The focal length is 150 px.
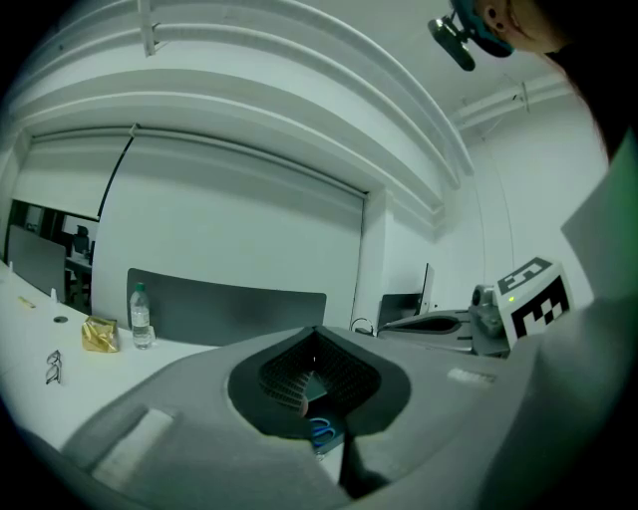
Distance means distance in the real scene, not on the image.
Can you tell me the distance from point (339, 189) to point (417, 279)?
3.649ft

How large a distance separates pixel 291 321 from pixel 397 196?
4.133ft

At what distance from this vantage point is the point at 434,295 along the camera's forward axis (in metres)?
1.436

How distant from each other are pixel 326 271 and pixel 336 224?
350 millimetres

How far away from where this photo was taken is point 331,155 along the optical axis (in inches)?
33.77

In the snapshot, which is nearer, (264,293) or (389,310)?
(264,293)

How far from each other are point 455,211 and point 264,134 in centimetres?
205.4

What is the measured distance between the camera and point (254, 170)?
32.62 inches

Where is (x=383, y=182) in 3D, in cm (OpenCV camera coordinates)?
(51.4, -55.1, 105.6)

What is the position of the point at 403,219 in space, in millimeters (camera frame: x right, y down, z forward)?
(764, -300, 1218)

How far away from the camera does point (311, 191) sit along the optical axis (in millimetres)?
1004

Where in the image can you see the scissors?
(321,431)

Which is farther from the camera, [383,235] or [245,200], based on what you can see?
[383,235]

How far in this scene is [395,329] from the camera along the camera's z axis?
159 millimetres

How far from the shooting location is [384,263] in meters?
0.984

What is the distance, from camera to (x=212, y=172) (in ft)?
2.340

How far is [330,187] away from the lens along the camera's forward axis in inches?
42.52

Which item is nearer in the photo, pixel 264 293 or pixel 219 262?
pixel 264 293
